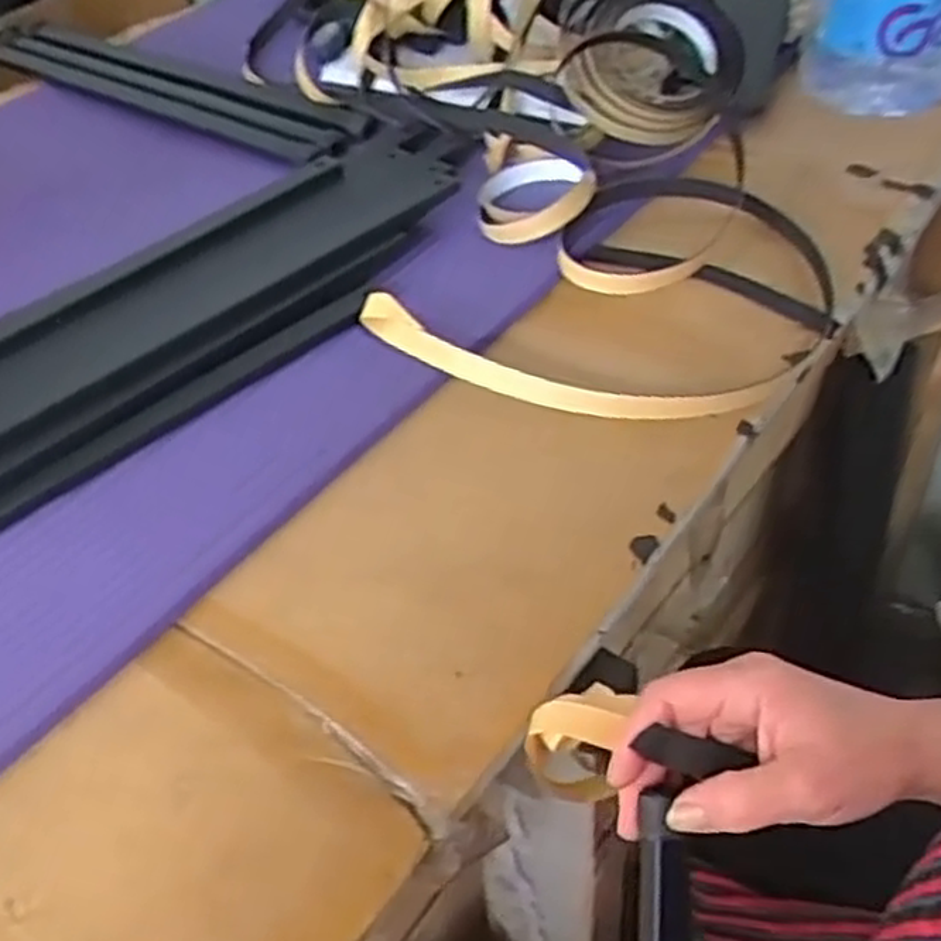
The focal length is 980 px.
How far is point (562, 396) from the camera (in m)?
0.524
